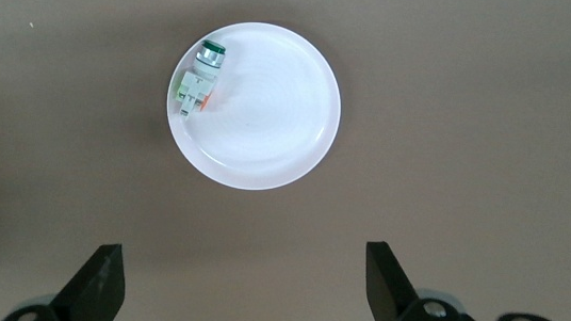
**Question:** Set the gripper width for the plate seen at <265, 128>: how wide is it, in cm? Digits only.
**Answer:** 18.4

